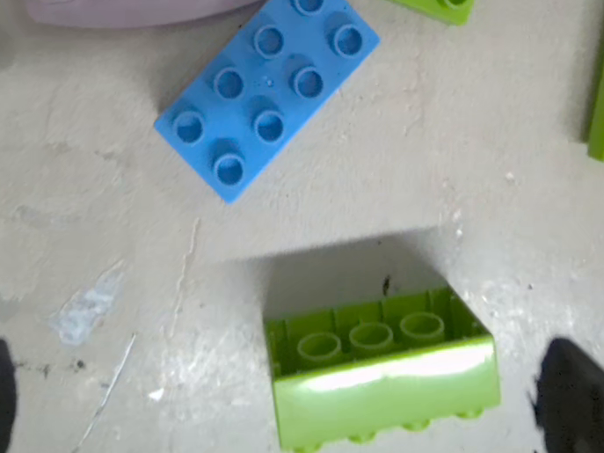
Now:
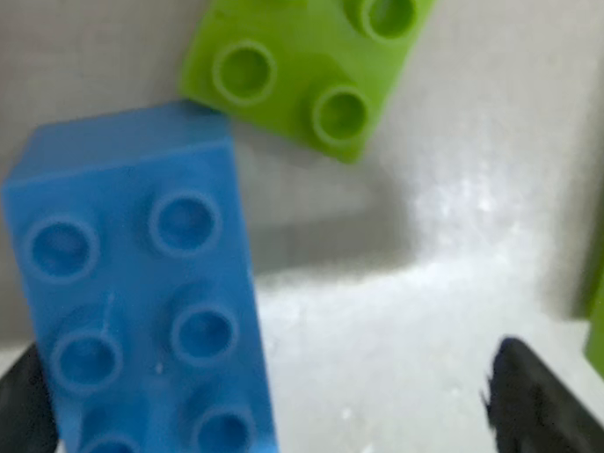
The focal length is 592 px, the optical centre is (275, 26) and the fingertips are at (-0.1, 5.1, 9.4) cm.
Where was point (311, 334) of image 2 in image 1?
[427, 128]
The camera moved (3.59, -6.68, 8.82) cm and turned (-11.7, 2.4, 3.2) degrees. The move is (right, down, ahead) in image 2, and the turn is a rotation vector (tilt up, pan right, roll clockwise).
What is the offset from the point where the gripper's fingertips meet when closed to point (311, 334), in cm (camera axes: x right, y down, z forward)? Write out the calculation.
Same point in image 1: (427, 128)
Lens distortion: small
With the camera's turn undone = (427, 128) rotated by (11.7, -2.4, -3.2) degrees = (401, -2)
Parallax in y = -2 − 334 = -336 px
Pixels from centre = -2 − 26 = -28 px
Depth = (focal length × move down − pixels from centre × move ahead) ÷ parallax = (592 × (-6.68) − (-28) × 8.82) ÷ (-336) = (-3954.56 − (-246.96)) ÷ (-336) = -3707.6 ÷ (-336) = 11.0 cm
Right of the camera ≈ 0.7 cm
Down from the camera ≈ 5.4 cm
From the fingertips = (right, down, depth) − fingertips = (0.7, 5.4, 11.0) − (-0.1, 5.1, 9.4) = (0.8, 0.3, 1.6) cm
Would closing now pinch that exact spot? maybe
